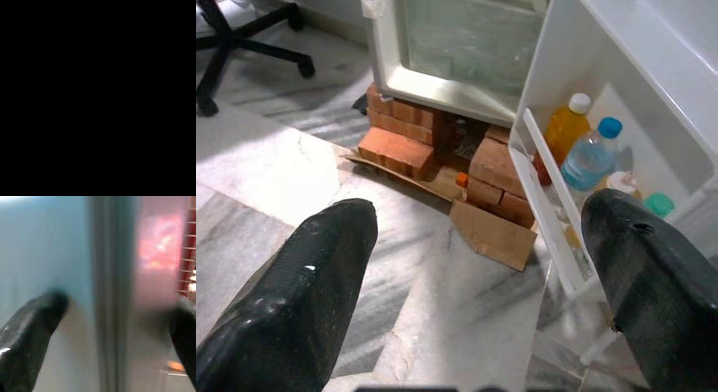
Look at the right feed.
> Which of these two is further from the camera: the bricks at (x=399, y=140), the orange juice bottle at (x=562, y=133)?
The more distant is the bricks.
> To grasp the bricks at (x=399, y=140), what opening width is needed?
I'd say 10.1 cm.
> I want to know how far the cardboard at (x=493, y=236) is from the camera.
I'd say 83.4 cm.
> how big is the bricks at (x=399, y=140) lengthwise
Probably 20.5 cm.
